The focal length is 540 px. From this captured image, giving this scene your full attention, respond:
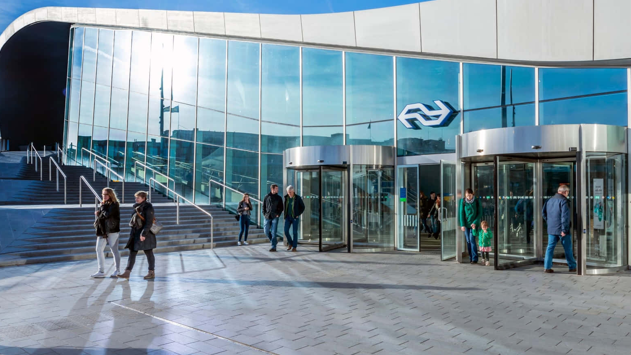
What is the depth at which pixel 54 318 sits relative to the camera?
617 centimetres

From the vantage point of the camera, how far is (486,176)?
1181 cm

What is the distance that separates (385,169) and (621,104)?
5.52 m

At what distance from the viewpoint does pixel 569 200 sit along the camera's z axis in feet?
36.7

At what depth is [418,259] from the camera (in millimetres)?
12084

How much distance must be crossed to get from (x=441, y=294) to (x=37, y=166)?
21.2 m

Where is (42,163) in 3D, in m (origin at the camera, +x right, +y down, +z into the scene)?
(-12.82, -0.68, 24.74)

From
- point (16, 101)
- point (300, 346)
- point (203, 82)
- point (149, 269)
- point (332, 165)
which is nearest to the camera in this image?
point (300, 346)

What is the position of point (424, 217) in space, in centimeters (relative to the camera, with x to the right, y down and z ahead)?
(310, 112, 1541)

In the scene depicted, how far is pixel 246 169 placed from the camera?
60.5 feet

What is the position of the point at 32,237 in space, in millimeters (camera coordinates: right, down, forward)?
(-6170, 1300, 11513)

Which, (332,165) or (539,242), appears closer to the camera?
(539,242)

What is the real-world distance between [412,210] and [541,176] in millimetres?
3332

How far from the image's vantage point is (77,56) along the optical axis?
28.4m

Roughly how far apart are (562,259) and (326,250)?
5.37 metres

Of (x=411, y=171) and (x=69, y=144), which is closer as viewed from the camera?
(x=411, y=171)

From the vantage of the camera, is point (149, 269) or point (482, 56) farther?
point (482, 56)

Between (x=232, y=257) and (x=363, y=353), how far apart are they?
7.66 meters

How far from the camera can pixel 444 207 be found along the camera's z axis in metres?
11.7

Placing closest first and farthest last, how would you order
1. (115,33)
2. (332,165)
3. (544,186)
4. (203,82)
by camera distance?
(544,186), (332,165), (203,82), (115,33)

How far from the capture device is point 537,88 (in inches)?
484

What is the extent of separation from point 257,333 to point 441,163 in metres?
7.20

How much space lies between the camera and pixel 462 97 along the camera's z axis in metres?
13.5
